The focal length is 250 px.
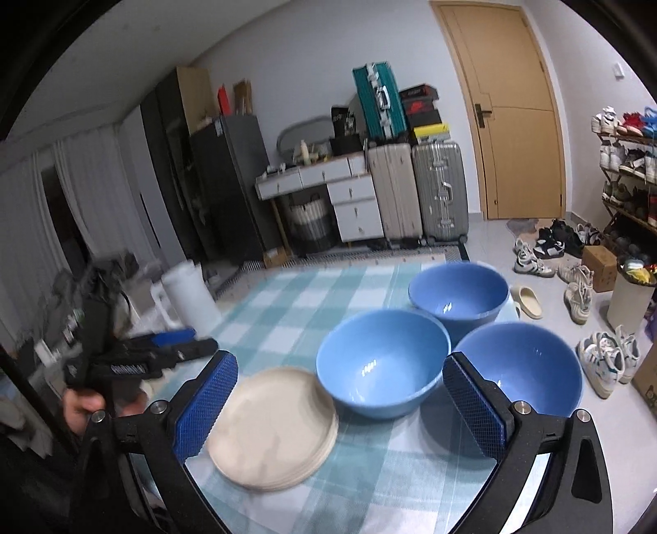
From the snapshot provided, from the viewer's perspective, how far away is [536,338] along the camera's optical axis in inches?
10.93

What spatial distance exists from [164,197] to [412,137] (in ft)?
10.20

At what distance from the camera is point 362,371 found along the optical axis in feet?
1.35

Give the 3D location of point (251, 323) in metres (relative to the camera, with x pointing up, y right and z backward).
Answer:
(-0.110, -0.244, -0.649)

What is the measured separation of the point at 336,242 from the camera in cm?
245.4

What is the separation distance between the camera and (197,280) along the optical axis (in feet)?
2.33

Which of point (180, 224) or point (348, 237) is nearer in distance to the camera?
point (348, 237)

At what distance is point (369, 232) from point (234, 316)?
1.64m

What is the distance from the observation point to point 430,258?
1765 millimetres

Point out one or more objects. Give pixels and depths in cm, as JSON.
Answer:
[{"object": "white kettle", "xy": [191, 296], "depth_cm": 70.0}]

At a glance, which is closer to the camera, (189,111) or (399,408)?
(399,408)

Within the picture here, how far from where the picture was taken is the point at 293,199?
2438 millimetres

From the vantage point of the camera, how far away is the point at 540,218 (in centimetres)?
202.4

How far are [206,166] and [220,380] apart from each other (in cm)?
279.0

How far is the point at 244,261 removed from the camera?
2.72 metres

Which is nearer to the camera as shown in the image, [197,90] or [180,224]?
[197,90]

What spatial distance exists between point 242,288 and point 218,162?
4.295 feet

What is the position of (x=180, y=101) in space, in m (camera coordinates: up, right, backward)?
(2.126, -1.878, -1.883)
